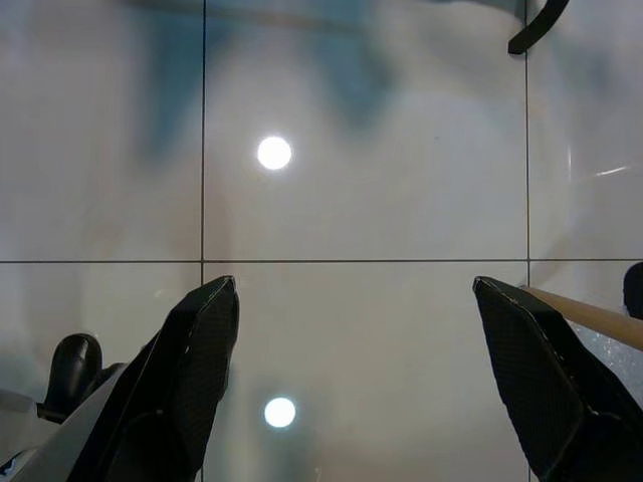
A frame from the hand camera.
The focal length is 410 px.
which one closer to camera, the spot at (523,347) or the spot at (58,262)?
the spot at (523,347)

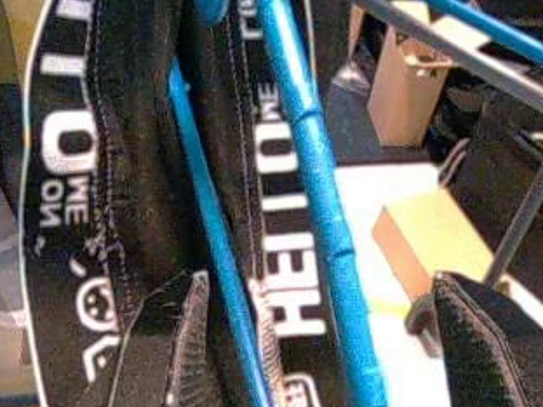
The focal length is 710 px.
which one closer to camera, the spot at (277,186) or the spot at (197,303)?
the spot at (197,303)

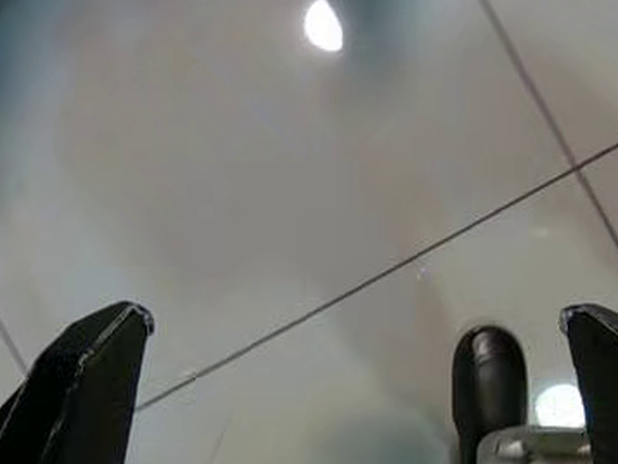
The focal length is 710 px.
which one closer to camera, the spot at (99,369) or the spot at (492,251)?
the spot at (99,369)

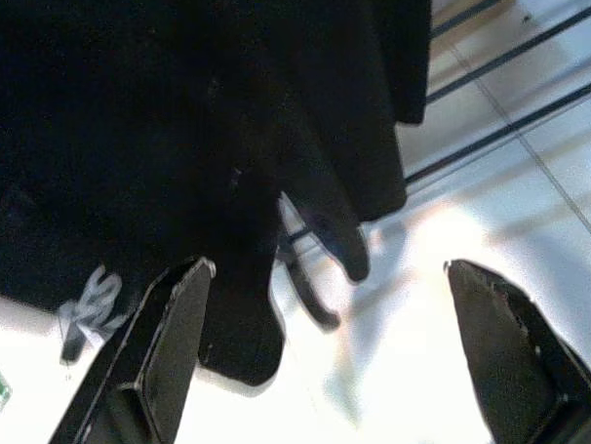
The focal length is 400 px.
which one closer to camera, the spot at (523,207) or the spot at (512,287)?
the spot at (512,287)

